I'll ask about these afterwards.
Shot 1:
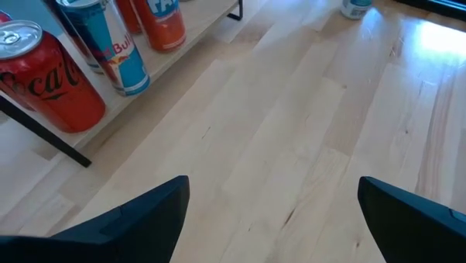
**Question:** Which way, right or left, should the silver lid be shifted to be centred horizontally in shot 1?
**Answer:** right

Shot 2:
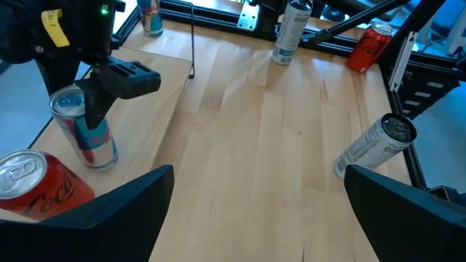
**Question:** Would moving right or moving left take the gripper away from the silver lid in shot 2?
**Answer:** right

